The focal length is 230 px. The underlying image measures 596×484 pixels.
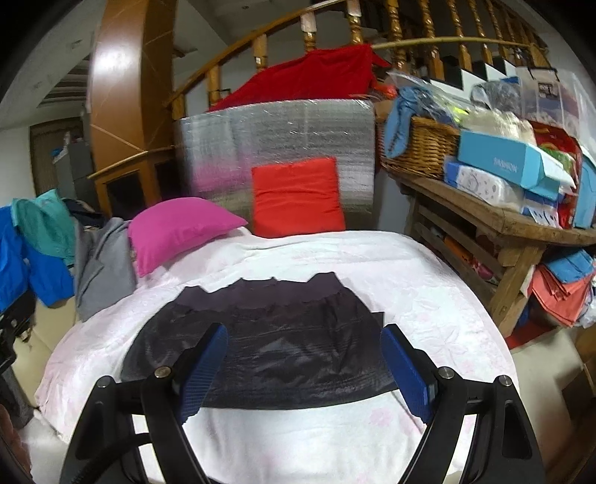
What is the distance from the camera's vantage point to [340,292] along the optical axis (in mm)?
507

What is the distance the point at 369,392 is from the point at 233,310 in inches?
12.41

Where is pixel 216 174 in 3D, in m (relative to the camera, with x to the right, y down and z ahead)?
(-0.442, -0.450, 1.054)

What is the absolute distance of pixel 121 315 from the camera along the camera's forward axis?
52.3cm

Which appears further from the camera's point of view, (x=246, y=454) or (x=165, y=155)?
(x=165, y=155)

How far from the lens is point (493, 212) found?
37.9 cm

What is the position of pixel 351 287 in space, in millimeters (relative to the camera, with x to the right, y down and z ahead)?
(128, 66, 589)

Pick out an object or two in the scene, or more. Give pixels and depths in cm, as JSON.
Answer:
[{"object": "pink pillow", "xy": [178, 231], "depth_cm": 63.6}, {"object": "silver mat", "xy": [275, 137], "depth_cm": 97.6}, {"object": "red cushion", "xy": [298, 197], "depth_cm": 97.9}, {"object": "dark garment", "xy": [282, 346], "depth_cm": 36.3}, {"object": "white blanket", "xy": [428, 268], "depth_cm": 64.1}]

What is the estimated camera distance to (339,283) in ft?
1.786

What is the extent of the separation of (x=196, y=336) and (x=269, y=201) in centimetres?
73.1

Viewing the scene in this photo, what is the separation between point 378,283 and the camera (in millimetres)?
593

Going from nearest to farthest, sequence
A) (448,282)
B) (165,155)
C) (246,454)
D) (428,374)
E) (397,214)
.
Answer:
(428,374), (246,454), (448,282), (165,155), (397,214)

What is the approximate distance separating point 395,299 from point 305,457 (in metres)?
0.416

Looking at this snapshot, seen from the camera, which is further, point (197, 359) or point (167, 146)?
point (167, 146)

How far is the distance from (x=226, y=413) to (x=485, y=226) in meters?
0.693

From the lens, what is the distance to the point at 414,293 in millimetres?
547

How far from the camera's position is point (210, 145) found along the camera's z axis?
0.964m

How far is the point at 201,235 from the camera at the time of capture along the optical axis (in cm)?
68.7
